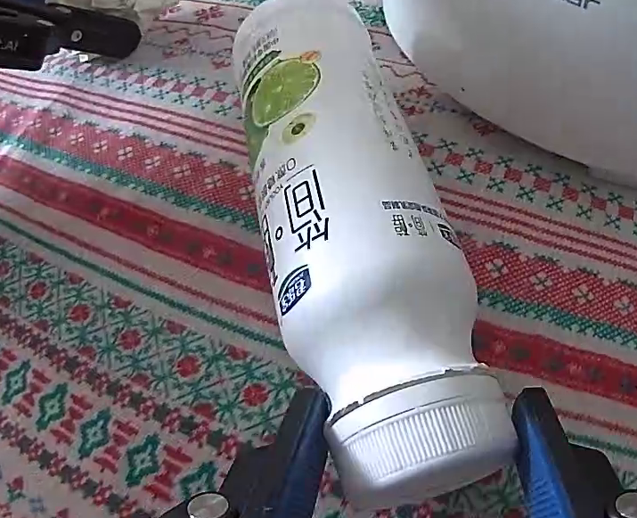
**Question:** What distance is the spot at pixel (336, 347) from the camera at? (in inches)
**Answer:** 4.4 inches.

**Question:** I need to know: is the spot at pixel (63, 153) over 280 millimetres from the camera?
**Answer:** No.

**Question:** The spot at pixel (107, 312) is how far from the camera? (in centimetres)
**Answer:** 16.6 centimetres.

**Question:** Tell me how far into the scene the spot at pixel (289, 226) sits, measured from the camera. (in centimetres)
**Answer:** 12.7 centimetres.

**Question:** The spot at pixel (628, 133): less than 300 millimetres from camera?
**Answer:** Yes.

